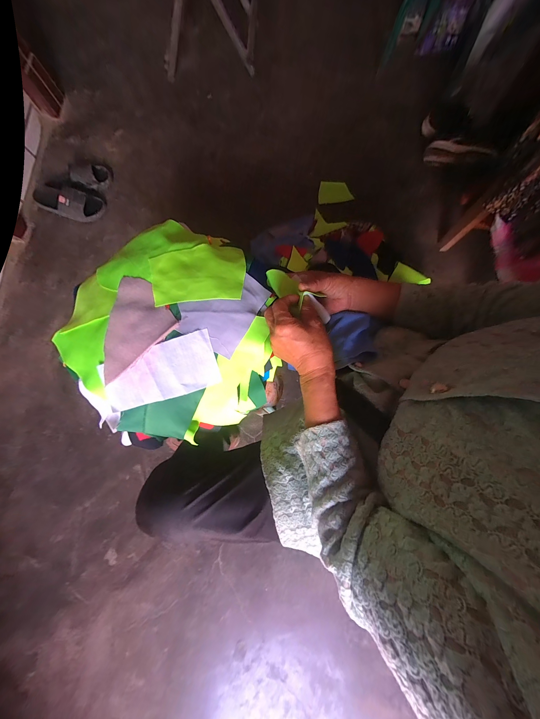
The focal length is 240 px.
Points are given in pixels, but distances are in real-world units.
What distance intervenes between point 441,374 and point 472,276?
0.924 meters

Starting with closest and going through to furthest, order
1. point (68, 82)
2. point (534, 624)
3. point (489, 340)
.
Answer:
point (534, 624) < point (489, 340) < point (68, 82)

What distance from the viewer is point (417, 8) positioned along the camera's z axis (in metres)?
1.194

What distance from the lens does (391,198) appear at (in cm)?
114.3

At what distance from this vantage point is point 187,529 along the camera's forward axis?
1.125 feet

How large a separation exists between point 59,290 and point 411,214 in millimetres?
1587

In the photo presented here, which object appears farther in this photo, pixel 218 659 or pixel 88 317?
pixel 218 659

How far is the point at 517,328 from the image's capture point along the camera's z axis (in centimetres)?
22.5

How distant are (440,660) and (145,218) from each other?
4.428 ft

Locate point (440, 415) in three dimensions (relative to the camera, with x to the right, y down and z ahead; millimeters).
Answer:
(153, 51, 218)

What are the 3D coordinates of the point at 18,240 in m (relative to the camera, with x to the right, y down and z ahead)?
(-1.001, -0.474, 0.966)

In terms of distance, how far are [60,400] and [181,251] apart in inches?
30.70

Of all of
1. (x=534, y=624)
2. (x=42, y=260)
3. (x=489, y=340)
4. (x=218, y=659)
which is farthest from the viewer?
(x=42, y=260)

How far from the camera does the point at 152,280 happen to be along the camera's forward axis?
0.371 m

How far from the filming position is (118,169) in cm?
107.2

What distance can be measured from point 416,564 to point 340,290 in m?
0.333

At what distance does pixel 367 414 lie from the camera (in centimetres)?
30.9

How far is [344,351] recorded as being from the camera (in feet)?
1.261

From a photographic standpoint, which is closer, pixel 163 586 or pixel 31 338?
pixel 163 586

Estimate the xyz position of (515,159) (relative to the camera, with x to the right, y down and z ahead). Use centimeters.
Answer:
(60.8, -49.5, 60.3)

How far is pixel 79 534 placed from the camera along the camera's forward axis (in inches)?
28.22

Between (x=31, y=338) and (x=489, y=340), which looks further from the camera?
(x=31, y=338)

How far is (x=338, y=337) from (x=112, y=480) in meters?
0.823
